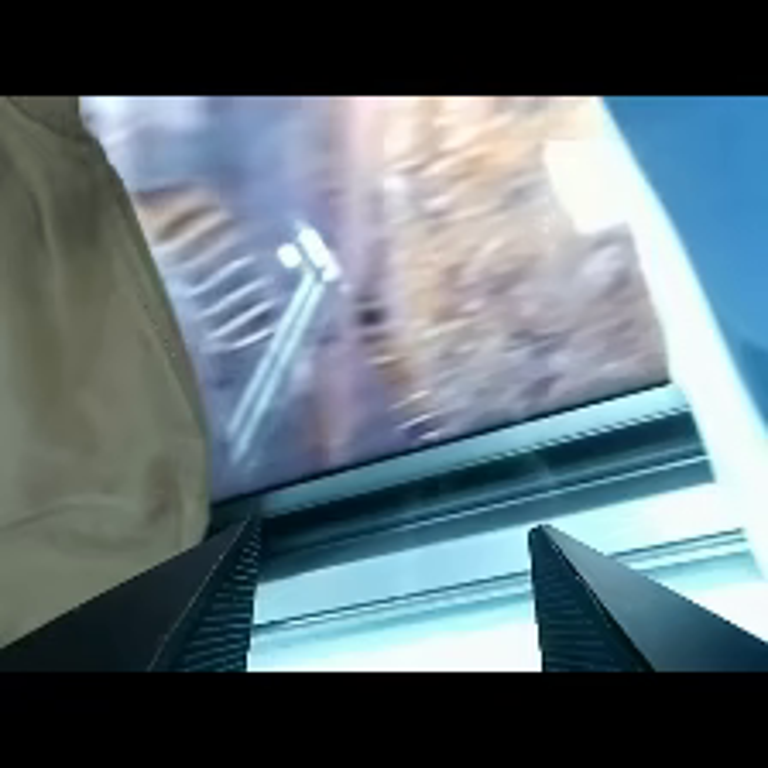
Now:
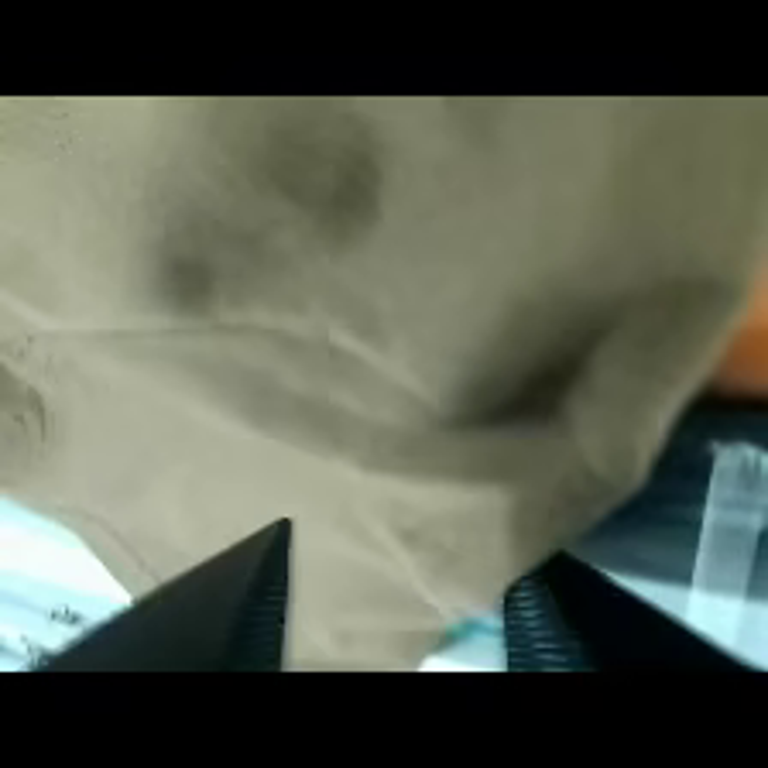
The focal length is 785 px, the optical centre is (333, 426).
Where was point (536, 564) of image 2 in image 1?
on the gripper
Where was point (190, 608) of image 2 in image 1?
on the gripper
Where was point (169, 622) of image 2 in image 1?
on the gripper
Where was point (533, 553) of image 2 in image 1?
on the gripper
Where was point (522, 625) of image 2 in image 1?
on the gripper
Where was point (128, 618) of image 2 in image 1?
on the gripper
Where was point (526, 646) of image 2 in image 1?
on the gripper
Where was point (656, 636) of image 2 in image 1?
on the gripper
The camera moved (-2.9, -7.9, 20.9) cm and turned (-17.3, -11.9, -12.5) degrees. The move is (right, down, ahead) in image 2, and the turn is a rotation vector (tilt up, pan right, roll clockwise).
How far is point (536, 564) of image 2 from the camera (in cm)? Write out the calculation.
Same point in image 1: it moves with the camera, so can't triangulate
Depth by eye ≈ 14.1 cm
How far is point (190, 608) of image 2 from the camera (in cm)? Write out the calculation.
Same point in image 1: it moves with the camera, so can't triangulate
Depth by eye ≈ 11.8 cm
